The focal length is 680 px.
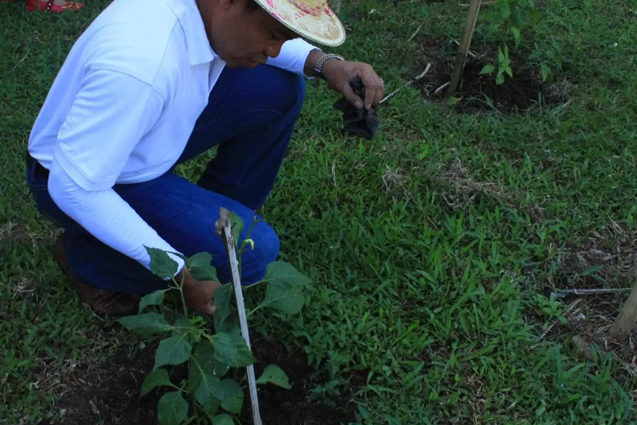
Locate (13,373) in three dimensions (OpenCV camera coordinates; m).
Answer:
(-0.92, 0.48, 1.98)

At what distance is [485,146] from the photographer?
3025mm

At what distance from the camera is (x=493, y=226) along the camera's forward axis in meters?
2.61

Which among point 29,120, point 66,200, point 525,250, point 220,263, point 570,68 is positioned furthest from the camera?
point 570,68

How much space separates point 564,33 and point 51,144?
2.96m

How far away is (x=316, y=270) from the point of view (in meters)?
2.36

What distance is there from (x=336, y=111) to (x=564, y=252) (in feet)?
3.86

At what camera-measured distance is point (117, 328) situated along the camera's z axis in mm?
2140

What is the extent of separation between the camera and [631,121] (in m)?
3.18

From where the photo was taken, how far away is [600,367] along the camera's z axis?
84.7 inches

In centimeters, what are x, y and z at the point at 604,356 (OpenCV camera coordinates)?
(88, 44, 217)

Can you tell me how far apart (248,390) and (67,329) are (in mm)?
623

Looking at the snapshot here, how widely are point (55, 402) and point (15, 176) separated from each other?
3.71 ft

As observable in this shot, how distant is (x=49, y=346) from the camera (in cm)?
208

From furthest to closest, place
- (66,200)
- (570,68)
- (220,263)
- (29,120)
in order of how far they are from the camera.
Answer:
(570,68) > (29,120) > (220,263) > (66,200)

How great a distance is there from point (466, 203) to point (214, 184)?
100cm

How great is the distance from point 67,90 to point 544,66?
227 centimetres

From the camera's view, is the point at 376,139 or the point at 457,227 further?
the point at 376,139

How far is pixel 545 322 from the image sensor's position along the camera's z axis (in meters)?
2.29

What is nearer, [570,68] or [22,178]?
[22,178]

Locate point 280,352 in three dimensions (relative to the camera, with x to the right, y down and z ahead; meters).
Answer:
(-0.12, 0.43, 2.10)

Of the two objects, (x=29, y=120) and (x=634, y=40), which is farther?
(x=634, y=40)

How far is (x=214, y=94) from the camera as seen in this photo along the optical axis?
204 centimetres
